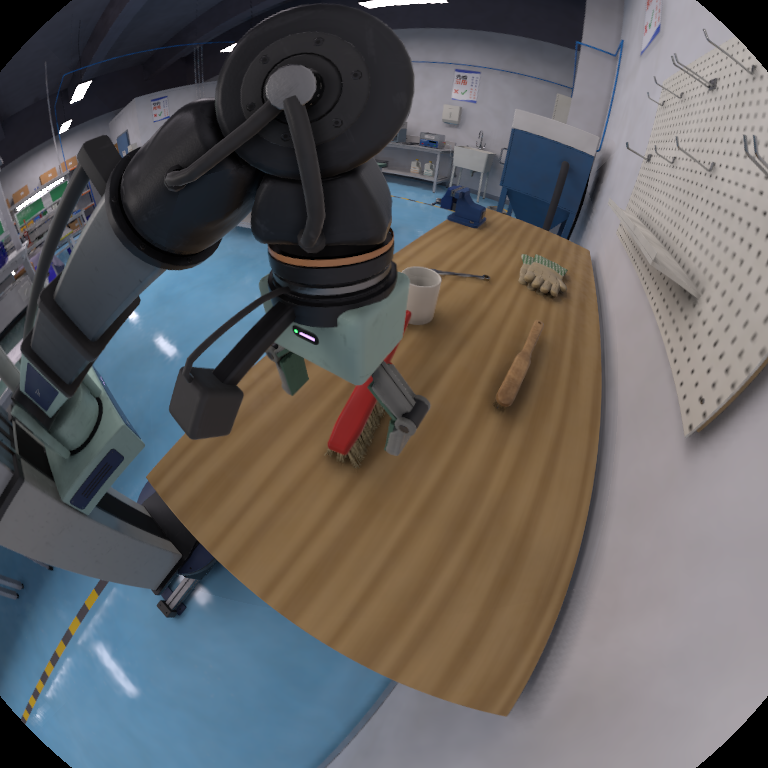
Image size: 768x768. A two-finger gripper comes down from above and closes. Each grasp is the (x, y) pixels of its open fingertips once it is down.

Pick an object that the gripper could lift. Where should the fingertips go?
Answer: [[509, 359], [531, 371]]

